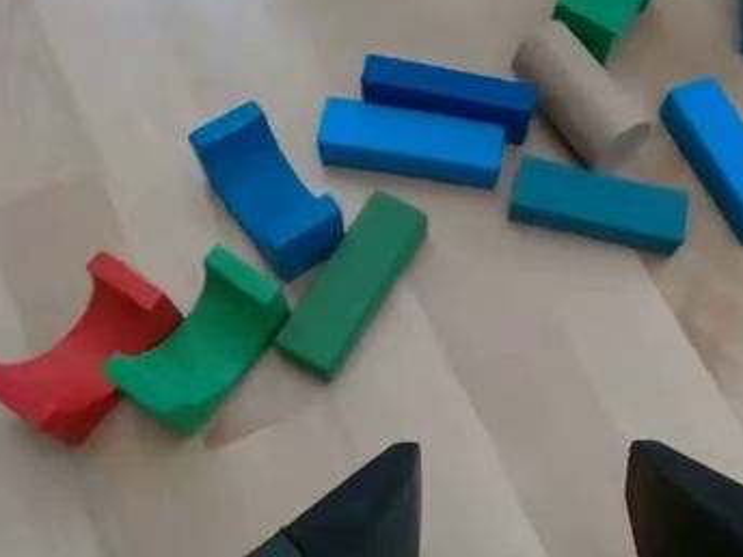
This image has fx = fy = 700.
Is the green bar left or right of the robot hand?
left
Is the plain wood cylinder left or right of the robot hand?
right
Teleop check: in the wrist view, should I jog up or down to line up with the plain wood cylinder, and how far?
5.7 centimeters up
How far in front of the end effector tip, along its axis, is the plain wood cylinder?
21.6 centimeters
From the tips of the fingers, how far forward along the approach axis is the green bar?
16.4 centimeters
